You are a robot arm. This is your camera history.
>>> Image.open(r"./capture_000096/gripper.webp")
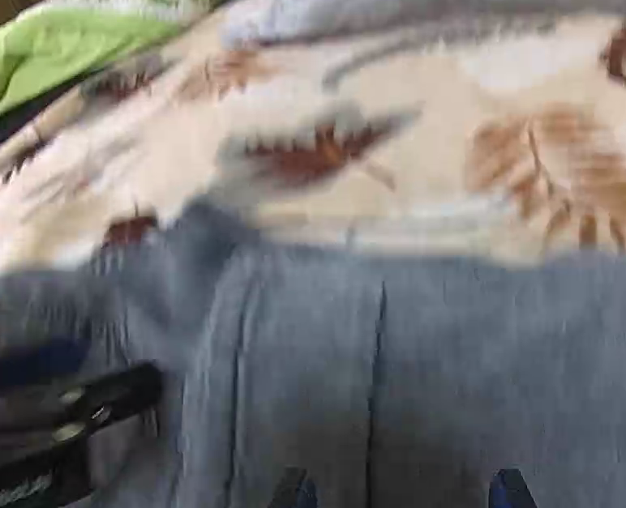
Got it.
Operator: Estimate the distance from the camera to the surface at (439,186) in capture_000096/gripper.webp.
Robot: 274mm
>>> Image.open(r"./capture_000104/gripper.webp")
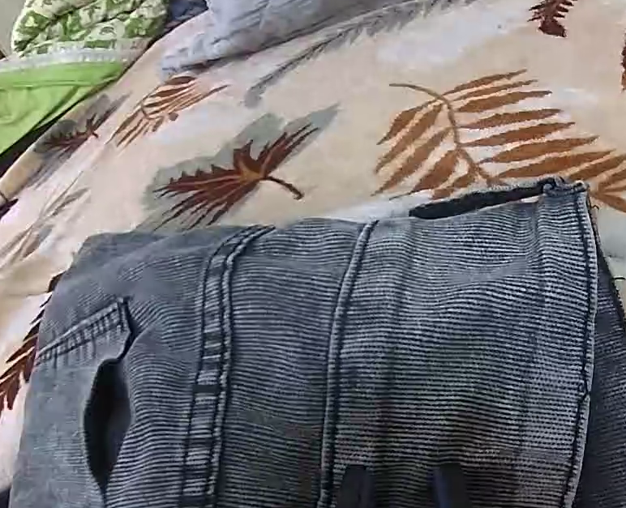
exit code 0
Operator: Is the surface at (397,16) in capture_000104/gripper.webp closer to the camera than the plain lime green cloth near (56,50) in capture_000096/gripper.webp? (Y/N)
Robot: Y
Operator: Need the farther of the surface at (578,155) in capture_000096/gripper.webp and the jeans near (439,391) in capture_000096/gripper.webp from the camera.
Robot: The surface at (578,155) in capture_000096/gripper.webp
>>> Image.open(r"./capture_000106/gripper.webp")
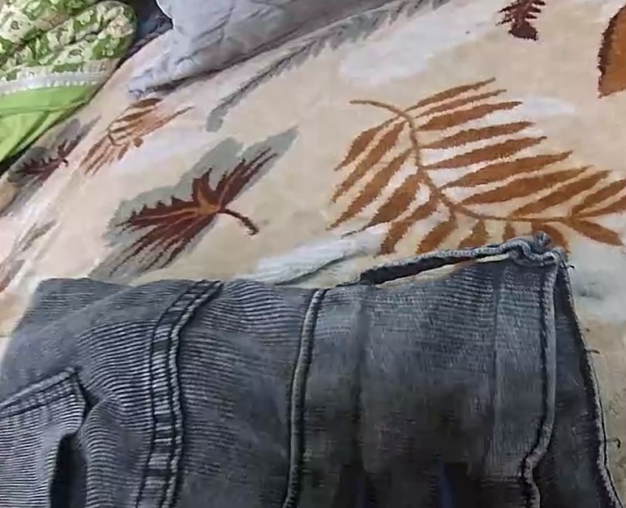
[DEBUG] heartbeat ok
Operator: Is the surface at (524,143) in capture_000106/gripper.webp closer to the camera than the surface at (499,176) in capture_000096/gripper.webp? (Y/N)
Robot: Y
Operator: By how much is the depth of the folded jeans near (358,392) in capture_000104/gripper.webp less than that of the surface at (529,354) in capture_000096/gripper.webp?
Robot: 39mm
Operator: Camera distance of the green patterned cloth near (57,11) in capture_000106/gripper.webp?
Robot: 568mm
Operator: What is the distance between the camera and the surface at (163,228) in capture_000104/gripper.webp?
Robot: 314mm
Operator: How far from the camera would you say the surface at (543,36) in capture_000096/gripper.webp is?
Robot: 382mm
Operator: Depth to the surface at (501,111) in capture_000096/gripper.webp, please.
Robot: 314mm
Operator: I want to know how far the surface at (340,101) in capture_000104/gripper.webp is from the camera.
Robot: 324mm
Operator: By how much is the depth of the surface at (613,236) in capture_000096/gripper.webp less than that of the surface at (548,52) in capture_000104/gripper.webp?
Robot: 64mm
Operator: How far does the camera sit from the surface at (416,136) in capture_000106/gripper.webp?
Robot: 247mm
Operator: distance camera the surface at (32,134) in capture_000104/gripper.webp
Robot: 607mm
